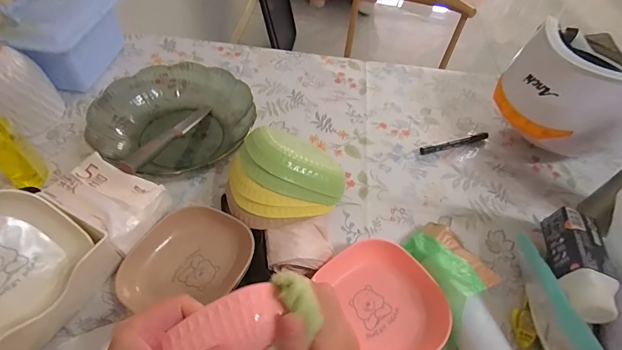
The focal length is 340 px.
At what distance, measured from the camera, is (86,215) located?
40.1 cm

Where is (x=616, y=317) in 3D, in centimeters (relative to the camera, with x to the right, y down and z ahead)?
(32.9, 15.3, 36.6)

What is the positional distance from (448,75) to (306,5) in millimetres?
1994

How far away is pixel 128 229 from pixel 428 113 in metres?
0.533

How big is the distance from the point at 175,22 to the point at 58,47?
2.876ft

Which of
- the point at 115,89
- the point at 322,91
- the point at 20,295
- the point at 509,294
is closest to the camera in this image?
the point at 20,295

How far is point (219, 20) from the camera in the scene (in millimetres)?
1743

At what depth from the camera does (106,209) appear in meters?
0.393

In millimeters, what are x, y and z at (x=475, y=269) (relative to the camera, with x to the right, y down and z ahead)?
(190, 109, 394)

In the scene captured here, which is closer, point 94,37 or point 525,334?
point 525,334

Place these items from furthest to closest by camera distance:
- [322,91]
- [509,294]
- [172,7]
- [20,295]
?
[172,7], [322,91], [509,294], [20,295]

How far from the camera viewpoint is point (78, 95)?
2.015 feet

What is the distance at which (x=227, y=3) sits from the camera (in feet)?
5.920

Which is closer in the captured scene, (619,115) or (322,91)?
(619,115)

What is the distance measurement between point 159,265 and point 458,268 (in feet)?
1.158

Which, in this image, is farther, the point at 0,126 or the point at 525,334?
the point at 0,126

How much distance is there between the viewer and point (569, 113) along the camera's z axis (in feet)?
1.573

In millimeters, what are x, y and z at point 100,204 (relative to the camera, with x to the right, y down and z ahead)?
(-246, 35, 398)

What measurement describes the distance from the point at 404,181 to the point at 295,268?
232 mm

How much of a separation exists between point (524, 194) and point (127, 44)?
0.796m

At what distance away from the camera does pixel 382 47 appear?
8.727 ft

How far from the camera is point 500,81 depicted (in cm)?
55.7

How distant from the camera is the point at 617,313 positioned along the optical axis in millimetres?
368
